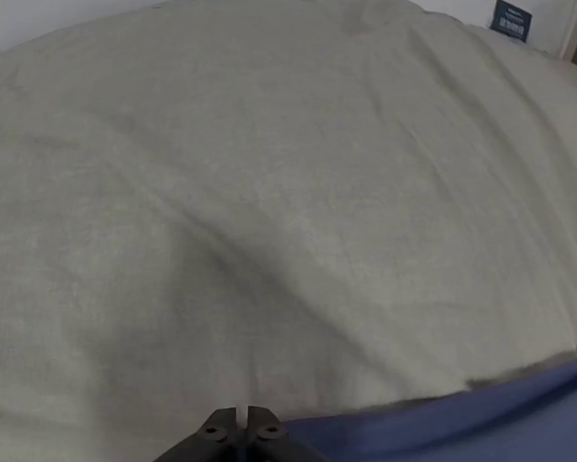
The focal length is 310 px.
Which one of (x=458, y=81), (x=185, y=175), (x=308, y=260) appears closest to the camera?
(x=308, y=260)

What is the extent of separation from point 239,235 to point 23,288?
12.2cm

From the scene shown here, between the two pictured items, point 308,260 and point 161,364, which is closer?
point 161,364

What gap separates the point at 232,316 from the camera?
12.9 centimetres

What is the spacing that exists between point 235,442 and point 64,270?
124mm

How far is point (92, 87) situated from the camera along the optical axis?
0.258 m

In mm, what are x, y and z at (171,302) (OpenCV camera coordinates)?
(-52, 31, 130)

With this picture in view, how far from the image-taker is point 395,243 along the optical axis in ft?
0.529

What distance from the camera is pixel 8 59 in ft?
1.319

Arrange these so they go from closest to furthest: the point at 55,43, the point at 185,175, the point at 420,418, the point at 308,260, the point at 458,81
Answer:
the point at 420,418 → the point at 308,260 → the point at 185,175 → the point at 458,81 → the point at 55,43

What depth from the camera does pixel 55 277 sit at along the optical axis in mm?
130

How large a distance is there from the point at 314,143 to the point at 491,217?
126 millimetres

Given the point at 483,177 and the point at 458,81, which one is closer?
the point at 483,177

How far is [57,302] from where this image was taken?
0.122 metres

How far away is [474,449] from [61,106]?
0.391 m

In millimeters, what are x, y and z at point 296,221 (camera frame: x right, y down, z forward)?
(4, -5, 163)

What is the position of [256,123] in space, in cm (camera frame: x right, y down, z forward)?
(-2.1, -7.7, 21.5)

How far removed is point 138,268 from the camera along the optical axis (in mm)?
138

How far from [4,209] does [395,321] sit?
249 mm

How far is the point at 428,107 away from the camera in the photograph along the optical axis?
259mm

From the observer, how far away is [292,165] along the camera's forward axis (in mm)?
190

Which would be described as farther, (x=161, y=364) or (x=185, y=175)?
(x=185, y=175)
